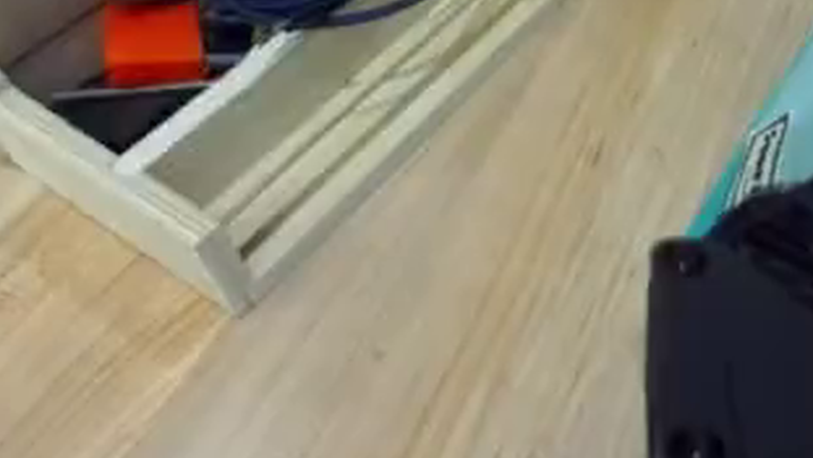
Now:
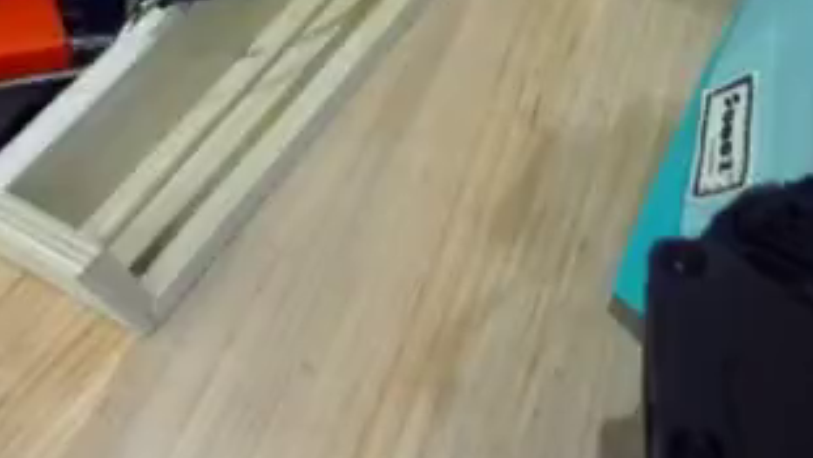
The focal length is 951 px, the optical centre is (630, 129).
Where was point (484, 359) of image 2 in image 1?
[536, 361]
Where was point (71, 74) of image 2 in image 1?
[205, 84]
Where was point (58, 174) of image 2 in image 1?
[187, 162]
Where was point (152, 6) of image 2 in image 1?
[280, 30]
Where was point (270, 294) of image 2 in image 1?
[351, 289]
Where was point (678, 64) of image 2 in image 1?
[730, 120]
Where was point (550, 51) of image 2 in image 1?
[615, 101]
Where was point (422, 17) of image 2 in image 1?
[504, 65]
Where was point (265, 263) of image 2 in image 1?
[349, 262]
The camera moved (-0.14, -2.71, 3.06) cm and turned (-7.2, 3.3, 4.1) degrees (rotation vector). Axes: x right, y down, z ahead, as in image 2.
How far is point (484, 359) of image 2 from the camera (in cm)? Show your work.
Same point in image 1: (536, 361)
Lens distortion: small
With the camera's turn undone = (536, 361) rotated by (7.2, -3.3, -4.1) degrees = (495, 247)
Disparity in y = 247 - 359 = -112 px
Pixels from centre = 247 - 129 = 118 px
Depth = (focal length * move down - pixels from centre * move ahead) / disparity = (951 * (-2.71) - 118 * 3.06) / (-112) = (-2577.21 - 361.08) / (-112) = -2938.29 / (-112) = 26.2 cm
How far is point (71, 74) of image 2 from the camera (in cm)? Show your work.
Same point in image 1: (205, 84)
Lens distortion: small
With the camera's turn undone = (205, 84) rotated by (7.2, -3.3, -4.1) degrees = (125, -6)
Disparity in y = -6 - 74 = -80 px
Pixels from centre = -6 - 129 = -135 px
Depth = (focal length * move down - pixels from centre * move ahead) / disparity = (951 * (-2.71) - (-135) * 3.06) / (-80) = (-2577.21 - (-413.1)) / (-80) = -2164.11 / (-80) = 27.1 cm
